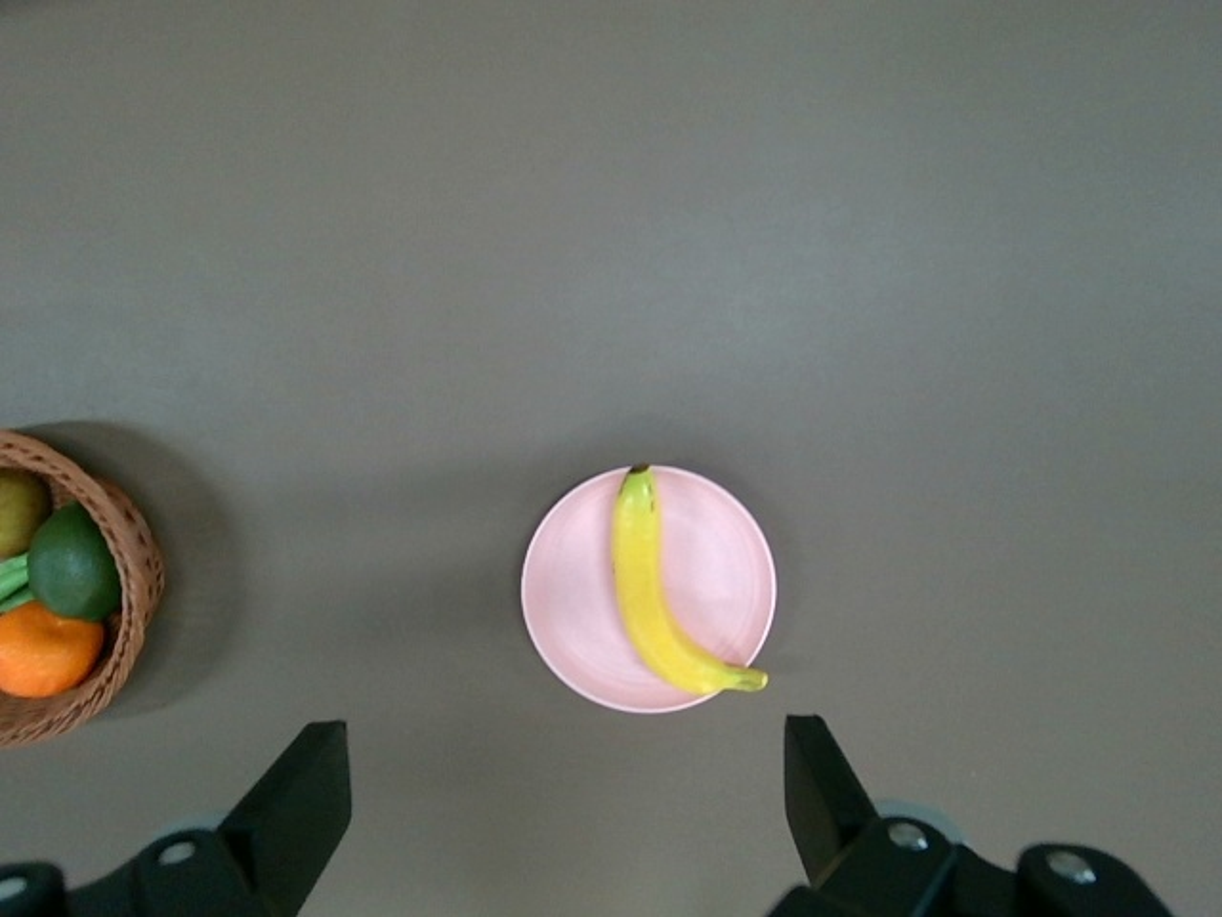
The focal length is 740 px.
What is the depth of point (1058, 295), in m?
0.559
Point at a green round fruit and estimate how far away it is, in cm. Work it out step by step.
Pixel: (73, 574)
Edges: (44, 522), (99, 620)
Apparent size = √((99 - 44)² + (620 - 522)²) = 112 px
Physical size ≈ 8.3 cm
Distance from the camera = focal length · physical size / apparent size = 740 · 8.3 / 112 = 54.8 cm
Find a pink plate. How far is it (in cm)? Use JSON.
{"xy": [718, 574], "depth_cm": 58.6}
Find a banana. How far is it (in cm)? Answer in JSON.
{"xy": [669, 650], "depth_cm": 57.1}
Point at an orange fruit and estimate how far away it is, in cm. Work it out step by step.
Pixel: (48, 650)
Edges: (52, 614), (52, 694)
Apparent size = 694 - 614 = 80 px
Physical size ≈ 6.0 cm
Distance from the camera = focal length · physical size / apparent size = 740 · 6.0 / 80 = 55.5 cm
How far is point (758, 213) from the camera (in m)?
0.560
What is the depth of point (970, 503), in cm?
57.9
